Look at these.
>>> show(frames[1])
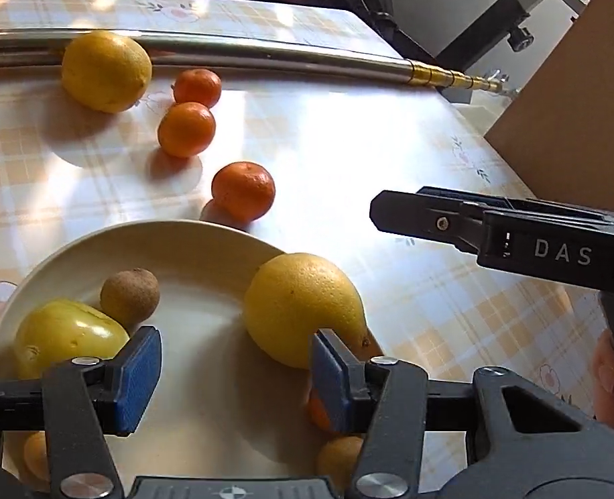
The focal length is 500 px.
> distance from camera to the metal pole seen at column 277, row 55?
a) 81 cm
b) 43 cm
b)
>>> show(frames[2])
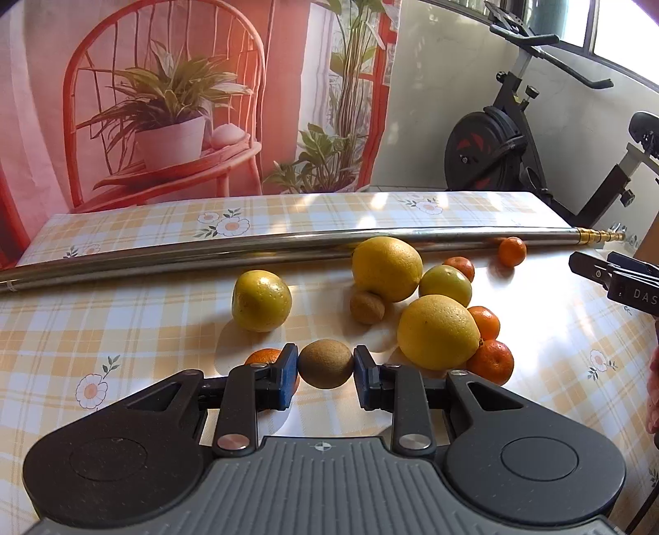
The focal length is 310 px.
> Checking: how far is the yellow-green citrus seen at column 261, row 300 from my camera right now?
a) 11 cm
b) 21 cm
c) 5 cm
b)
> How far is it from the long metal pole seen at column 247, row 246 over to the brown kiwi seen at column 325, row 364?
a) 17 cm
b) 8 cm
a)
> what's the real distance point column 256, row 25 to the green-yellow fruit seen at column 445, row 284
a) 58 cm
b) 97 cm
a)
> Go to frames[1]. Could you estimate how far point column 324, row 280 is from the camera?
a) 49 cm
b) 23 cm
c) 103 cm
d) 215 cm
b)
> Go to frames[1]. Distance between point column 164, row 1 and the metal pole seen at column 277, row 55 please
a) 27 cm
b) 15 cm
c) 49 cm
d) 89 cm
b)
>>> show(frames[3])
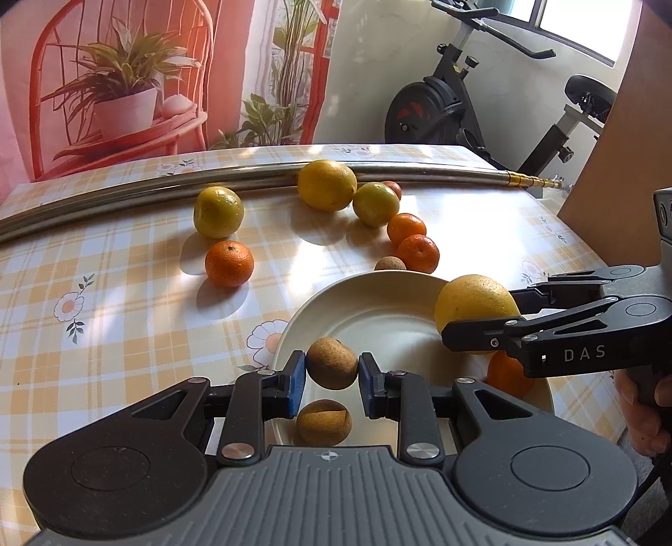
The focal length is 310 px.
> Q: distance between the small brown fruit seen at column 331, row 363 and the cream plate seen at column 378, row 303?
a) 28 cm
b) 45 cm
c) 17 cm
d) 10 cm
d)
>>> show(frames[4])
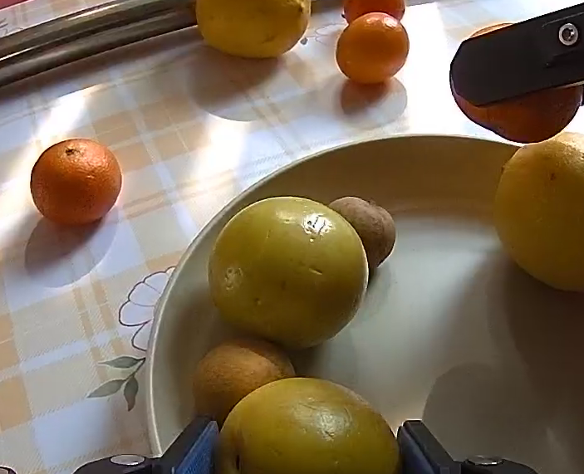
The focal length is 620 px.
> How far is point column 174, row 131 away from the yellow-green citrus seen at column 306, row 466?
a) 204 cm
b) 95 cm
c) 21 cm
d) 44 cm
c)
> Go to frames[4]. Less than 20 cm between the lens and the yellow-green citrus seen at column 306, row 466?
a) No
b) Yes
b)
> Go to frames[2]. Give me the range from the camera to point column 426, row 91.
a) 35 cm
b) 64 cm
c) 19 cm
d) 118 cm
d)
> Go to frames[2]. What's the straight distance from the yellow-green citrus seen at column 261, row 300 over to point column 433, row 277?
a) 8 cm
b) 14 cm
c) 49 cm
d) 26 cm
b)
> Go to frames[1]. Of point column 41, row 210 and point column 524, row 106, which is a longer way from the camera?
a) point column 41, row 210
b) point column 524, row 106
b)
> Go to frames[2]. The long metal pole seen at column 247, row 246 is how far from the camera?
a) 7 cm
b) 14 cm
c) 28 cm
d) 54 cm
c)
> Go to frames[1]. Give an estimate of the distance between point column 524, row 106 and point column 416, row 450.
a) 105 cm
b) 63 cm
b)
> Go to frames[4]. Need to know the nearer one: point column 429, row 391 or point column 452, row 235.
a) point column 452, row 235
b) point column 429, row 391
b)
